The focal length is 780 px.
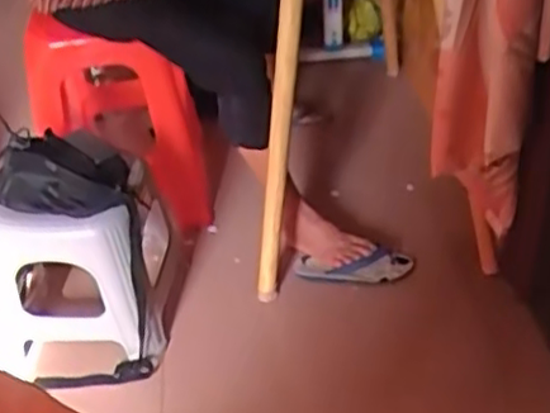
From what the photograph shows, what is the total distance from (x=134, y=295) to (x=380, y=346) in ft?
1.751

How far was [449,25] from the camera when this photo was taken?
114.5 centimetres

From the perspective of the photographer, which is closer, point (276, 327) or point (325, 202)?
point (276, 327)

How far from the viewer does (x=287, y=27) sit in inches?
51.28

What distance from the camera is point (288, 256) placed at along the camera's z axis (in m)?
1.631

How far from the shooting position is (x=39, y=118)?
5.019ft

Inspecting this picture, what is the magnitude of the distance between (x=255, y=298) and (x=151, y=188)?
14.93 inches

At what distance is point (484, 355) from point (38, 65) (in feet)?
3.381

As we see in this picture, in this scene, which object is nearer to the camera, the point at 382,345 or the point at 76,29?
the point at 76,29

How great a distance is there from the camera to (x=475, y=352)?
59.53 inches

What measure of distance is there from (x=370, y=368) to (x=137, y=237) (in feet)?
1.895

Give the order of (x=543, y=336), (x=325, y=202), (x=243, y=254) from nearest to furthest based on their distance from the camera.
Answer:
(x=543, y=336), (x=243, y=254), (x=325, y=202)

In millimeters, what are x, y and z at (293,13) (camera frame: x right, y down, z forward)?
(31, -325, 1306)

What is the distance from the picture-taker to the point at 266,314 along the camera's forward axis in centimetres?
166.0

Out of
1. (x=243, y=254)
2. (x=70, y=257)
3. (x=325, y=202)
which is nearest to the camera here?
(x=70, y=257)

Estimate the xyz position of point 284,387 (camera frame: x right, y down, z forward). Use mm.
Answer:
(21, 384, 1664)

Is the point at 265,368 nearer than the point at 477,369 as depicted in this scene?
No

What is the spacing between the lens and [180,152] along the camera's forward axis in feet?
5.297

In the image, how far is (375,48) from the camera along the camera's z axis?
7.458 ft

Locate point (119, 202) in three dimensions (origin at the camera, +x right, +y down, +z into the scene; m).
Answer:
(-0.254, -0.007, 1.288)

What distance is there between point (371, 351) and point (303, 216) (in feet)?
1.023

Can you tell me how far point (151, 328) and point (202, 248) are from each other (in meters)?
0.411

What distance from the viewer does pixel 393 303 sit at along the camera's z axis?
1.581 metres
